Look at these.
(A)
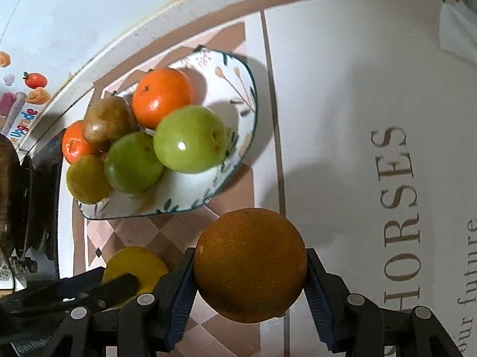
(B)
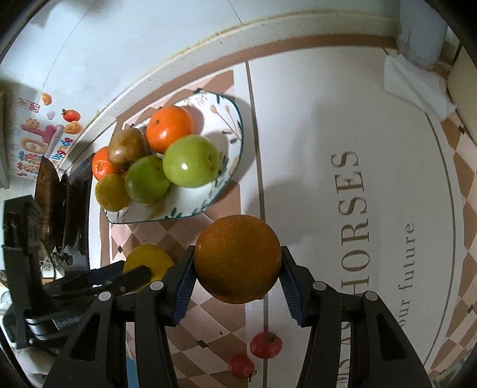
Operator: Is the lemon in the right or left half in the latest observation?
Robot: Left
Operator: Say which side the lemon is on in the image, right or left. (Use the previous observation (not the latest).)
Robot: Left
